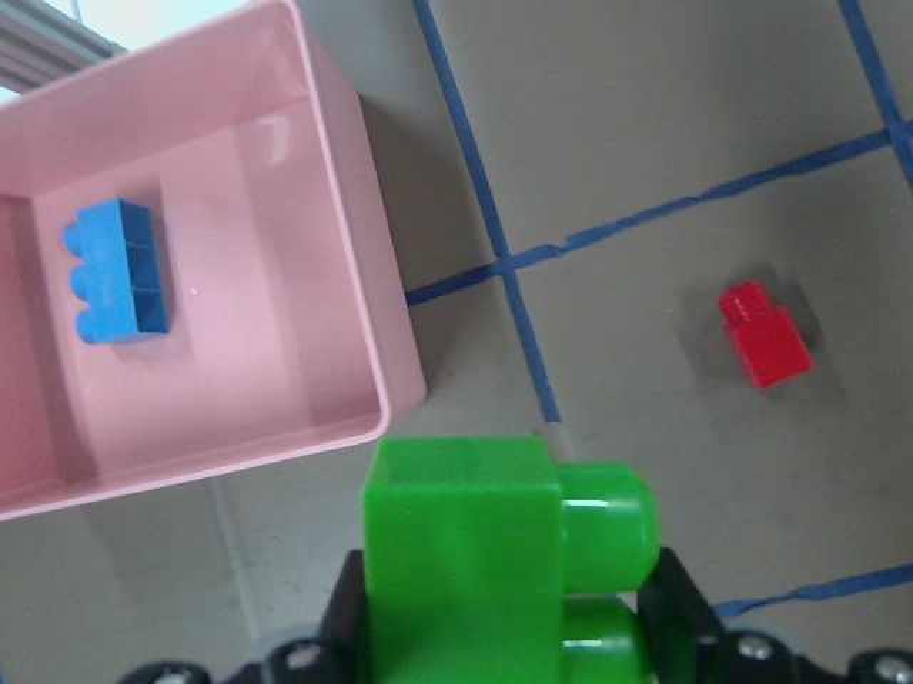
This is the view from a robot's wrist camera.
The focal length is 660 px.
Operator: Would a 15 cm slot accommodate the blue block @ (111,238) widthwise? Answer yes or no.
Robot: Yes
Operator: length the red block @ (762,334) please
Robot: 5.8 cm
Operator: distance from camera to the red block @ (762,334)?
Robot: 36.2 cm
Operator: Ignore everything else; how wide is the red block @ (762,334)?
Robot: 3.3 cm
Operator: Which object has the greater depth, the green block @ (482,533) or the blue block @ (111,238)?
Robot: The blue block
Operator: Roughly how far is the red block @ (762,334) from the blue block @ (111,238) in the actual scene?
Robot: 42.0 cm
